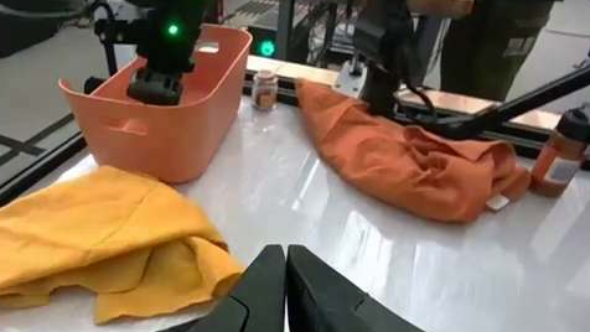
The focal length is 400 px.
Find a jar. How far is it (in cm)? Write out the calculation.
Pixel: (576, 134)
Edges: (541, 193), (589, 113)
Span in pixels = sqrt((589 - 541)^2 + (193 - 113)^2) = 93 px
True span: about 10.9 cm
Depth = focal length * true span / span in pixels = 400 * 10.9 / 93 = 46.9 cm
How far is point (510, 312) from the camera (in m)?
0.381
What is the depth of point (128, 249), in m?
0.366
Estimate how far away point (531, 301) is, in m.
0.392
